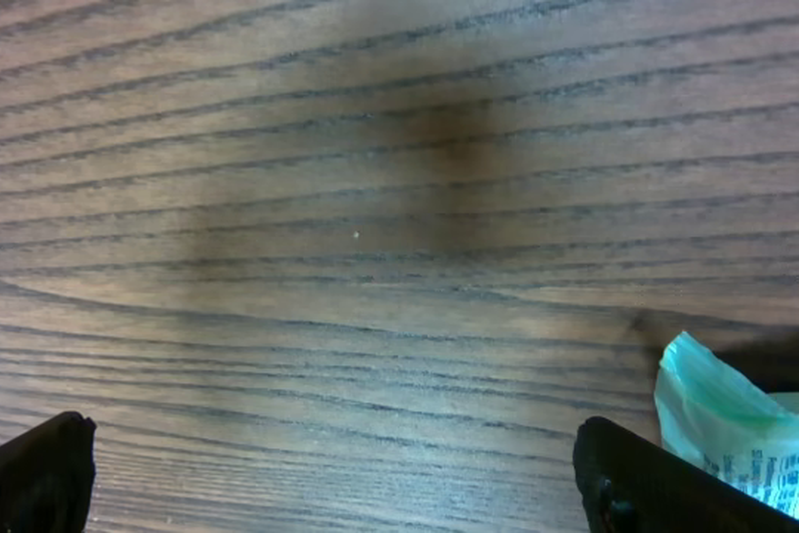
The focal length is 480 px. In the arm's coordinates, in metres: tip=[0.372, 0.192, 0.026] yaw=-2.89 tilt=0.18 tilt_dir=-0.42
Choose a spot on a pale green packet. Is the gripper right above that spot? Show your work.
Pale green packet: pixel (743, 431)
Where the gripper would land: (364, 359)
Offset right in the image ≈ 0.081 m
Offset up in the image ≈ 0.000 m
Image right, in the arm's axes = (cos(yaw), sin(yaw)) = (cos(-2.89), sin(-2.89)) = (-0.969, -0.249)
Image up, in the arm's axes = (-sin(yaw), cos(yaw)) = (0.249, -0.969)
Move = offset right · image right + offset up · image up = 0.081 · (-0.969, -0.249) + 0.000 · (0.249, -0.969) = (-0.078, -0.020) m
New position = tip + move = (0.372, 0.192) + (-0.078, -0.020) = (0.294, 0.172) m
Distance to move = √((-0.078)² + (-0.020)²) = 0.081 m
Lined up (within 0.02 m)? 0.081 ≥ 0.02, so no
